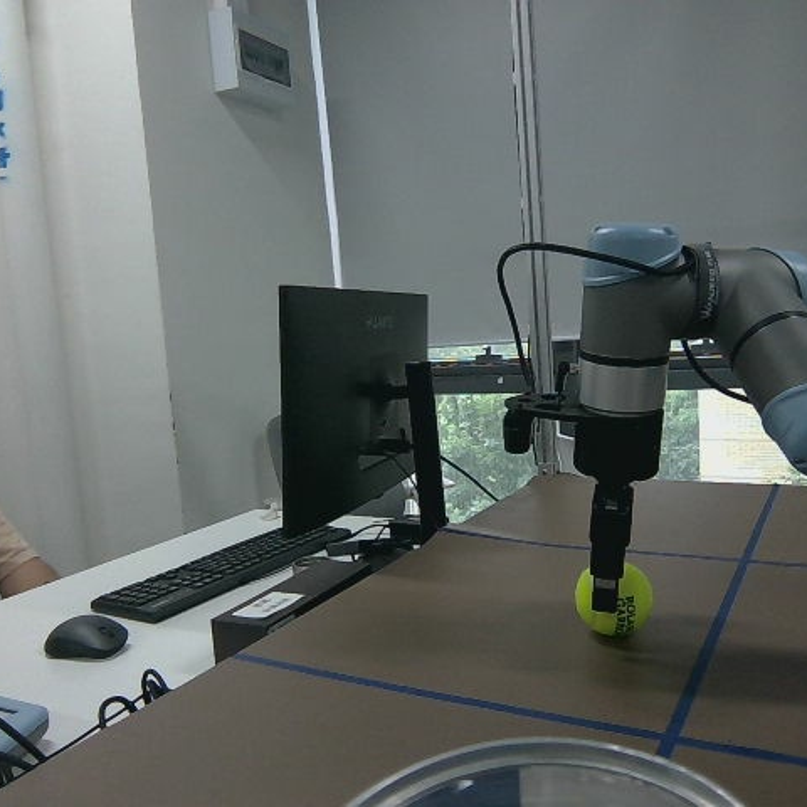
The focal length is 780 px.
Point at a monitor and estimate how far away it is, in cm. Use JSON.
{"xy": [348, 340], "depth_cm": 110.3}
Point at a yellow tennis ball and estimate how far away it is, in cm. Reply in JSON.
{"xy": [636, 592], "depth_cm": 69.1}
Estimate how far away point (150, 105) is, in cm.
215.5
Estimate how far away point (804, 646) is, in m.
0.669
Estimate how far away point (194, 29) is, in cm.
230.3
